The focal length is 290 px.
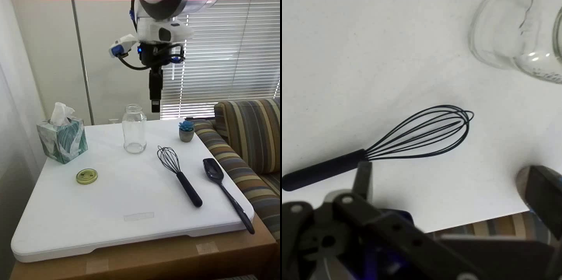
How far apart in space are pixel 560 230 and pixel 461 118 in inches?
10.40

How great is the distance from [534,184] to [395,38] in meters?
0.251

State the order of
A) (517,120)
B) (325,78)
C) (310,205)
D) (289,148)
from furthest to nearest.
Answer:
(517,120) → (289,148) → (325,78) → (310,205)

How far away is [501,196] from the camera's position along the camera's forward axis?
0.441 metres

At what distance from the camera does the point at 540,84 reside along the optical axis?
38.8cm

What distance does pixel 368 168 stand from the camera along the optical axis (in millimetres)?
144

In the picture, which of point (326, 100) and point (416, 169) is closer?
point (326, 100)

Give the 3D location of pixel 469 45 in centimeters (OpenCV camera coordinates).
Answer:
(5.7, -11.6, 35.6)

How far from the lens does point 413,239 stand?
0.281 feet

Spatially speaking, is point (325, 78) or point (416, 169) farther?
point (416, 169)

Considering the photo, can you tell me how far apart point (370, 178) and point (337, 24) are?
0.257m

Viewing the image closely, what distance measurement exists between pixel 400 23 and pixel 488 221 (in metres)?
0.367

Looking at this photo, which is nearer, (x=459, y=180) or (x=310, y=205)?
(x=310, y=205)

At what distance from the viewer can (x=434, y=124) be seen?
0.386m

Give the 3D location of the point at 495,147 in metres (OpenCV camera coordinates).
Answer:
(0.102, 0.010, 0.411)

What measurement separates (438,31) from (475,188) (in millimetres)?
227

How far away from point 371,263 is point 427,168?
31.3 centimetres

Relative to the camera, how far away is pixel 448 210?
0.437 metres

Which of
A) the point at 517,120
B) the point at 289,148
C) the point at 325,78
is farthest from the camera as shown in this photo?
the point at 517,120

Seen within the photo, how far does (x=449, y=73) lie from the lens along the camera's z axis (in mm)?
365

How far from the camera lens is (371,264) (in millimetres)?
96

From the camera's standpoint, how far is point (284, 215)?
3.85 inches

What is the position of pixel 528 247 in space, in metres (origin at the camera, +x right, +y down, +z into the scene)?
(0.034, 0.035, 0.095)
